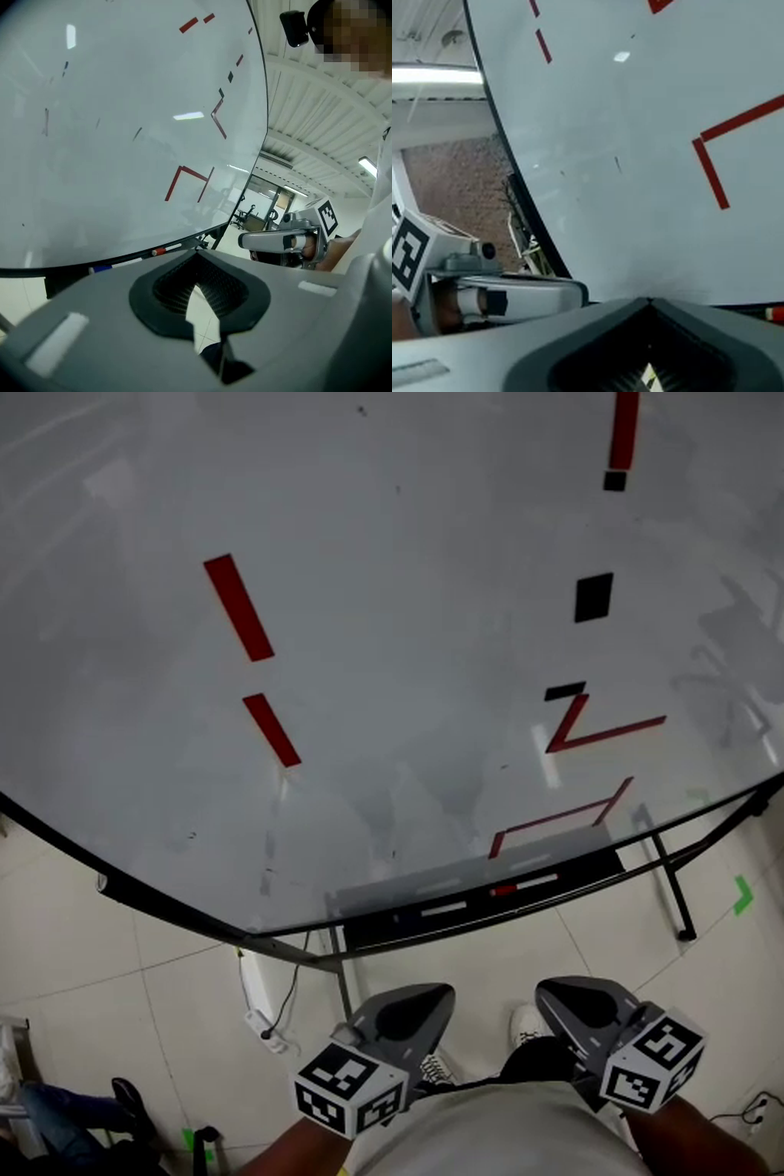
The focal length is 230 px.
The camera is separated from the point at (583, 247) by 41.8 centimetres.
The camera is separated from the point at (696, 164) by 21.9 centimetres.
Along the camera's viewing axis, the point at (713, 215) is 22.4 centimetres out.
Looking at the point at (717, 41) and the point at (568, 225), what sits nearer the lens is the point at (717, 41).
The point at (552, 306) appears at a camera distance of 18.2 centimetres.
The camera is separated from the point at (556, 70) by 32.1 centimetres.
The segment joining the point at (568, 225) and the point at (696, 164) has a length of 26.8 centimetres.
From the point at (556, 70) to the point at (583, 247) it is 29.5 centimetres.
